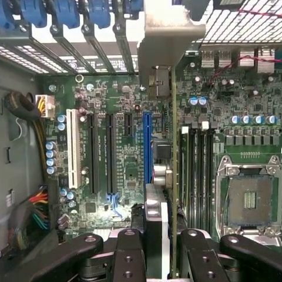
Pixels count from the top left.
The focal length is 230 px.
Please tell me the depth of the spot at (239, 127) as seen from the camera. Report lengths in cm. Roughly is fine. around 26 centimetres
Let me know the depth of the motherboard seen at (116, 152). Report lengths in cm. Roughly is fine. around 26 centimetres
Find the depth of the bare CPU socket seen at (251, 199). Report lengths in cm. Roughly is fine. around 26 centimetres
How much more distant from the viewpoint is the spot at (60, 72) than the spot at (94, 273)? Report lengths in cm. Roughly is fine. around 15 centimetres
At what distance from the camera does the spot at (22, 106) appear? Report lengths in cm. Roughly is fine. around 20 centimetres
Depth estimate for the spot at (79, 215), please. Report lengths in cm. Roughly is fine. around 27 centimetres
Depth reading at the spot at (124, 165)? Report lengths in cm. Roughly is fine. around 26 centimetres
